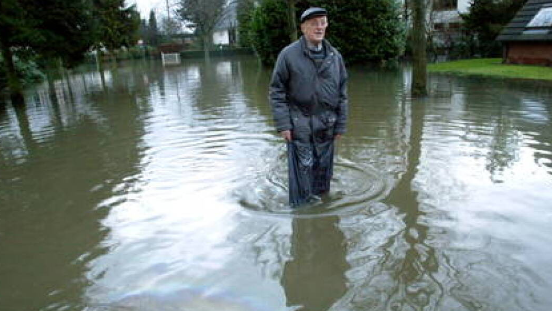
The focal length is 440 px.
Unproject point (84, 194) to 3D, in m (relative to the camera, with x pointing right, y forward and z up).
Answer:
(-2.45, 5.65, -0.49)

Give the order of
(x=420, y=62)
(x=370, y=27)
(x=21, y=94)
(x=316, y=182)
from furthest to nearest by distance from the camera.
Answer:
1. (x=370, y=27)
2. (x=21, y=94)
3. (x=420, y=62)
4. (x=316, y=182)

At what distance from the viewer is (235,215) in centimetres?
471

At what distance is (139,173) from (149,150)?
1332 millimetres

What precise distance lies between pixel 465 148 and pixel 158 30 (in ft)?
225

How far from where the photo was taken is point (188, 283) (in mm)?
3494

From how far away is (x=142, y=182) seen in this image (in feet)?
19.6

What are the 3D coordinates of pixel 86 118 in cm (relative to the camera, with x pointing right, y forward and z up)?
(-494, 1153, 95)

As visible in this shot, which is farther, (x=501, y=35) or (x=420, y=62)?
(x=501, y=35)

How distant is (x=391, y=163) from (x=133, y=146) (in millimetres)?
4641

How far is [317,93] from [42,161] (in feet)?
17.4

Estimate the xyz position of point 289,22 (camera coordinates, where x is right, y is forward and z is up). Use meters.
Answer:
(0.61, 19.34, 5.90)

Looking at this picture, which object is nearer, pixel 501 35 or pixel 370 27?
pixel 501 35

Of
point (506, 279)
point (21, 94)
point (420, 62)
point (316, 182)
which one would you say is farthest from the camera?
point (21, 94)

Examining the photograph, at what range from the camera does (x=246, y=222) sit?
4.52 metres

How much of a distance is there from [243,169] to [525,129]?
5.22 metres

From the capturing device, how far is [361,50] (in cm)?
2340

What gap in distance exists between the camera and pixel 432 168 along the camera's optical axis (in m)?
5.87

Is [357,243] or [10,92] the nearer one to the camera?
[357,243]

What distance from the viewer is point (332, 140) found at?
4778 mm

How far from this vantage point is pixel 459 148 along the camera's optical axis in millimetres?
6731

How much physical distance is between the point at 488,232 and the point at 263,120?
661 centimetres

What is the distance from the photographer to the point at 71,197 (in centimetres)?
554
